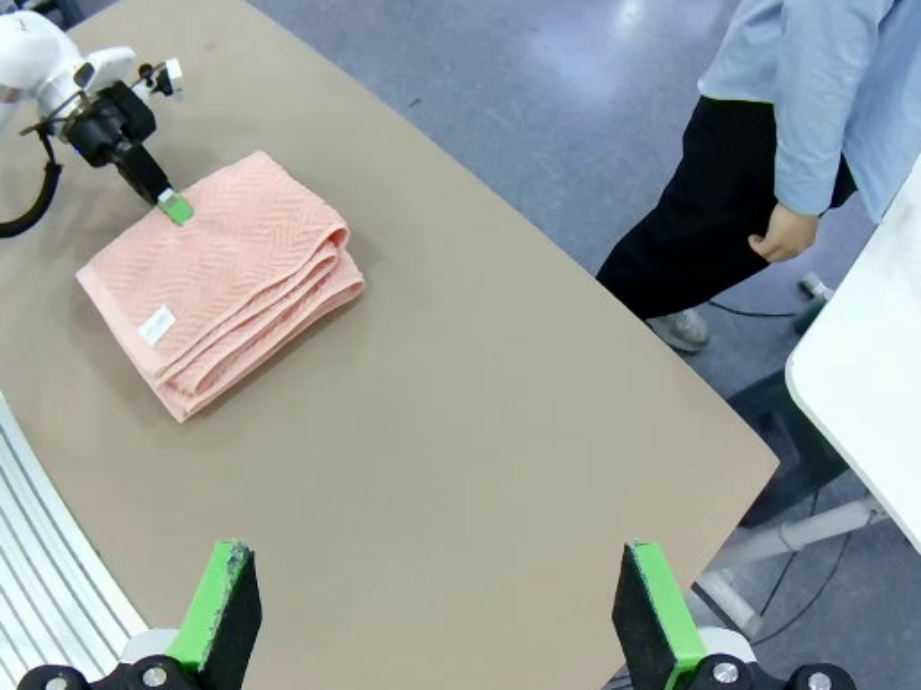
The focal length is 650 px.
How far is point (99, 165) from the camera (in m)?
0.622
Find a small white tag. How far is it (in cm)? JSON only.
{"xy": [161, 320], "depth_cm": 61.5}
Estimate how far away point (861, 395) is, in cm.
69.9
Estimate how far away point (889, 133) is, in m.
0.637
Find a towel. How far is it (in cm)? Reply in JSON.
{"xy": [197, 299], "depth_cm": 62.4}
